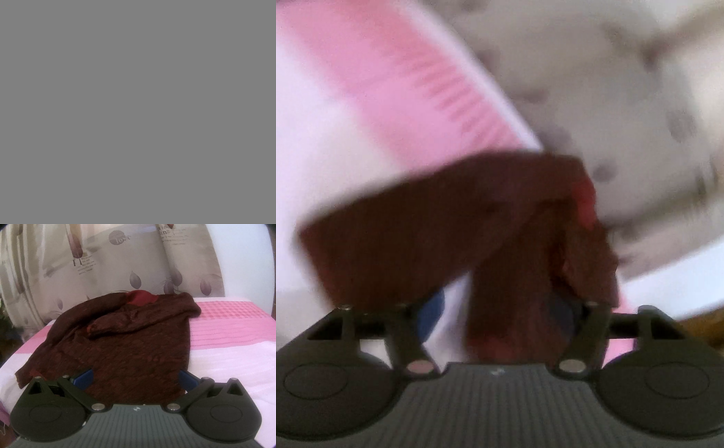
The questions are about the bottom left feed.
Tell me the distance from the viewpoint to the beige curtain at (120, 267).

Approximately 53.0 cm

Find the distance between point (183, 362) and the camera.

Approximately 21.7 cm

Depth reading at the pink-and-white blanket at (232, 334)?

Approximately 25.8 cm

